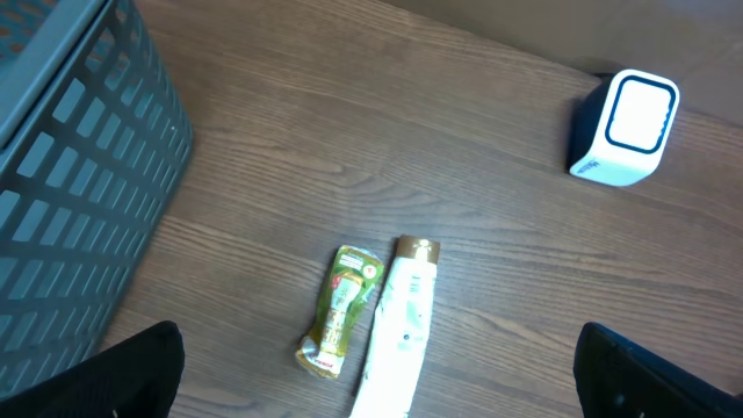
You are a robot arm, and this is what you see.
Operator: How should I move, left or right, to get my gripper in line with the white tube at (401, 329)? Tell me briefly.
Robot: Should be right.
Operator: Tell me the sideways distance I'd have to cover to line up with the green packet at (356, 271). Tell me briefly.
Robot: 1.7 cm to the left.
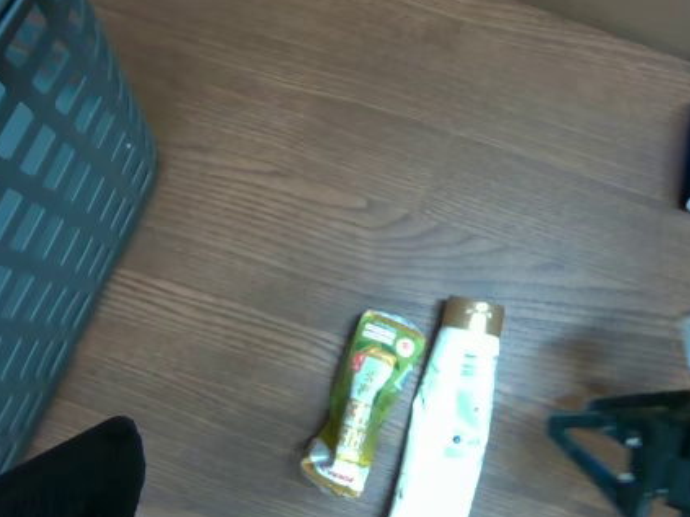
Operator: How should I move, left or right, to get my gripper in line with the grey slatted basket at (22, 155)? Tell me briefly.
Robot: Should be left.
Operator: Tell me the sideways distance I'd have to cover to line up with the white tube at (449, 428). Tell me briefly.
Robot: 3.0 cm to the right.
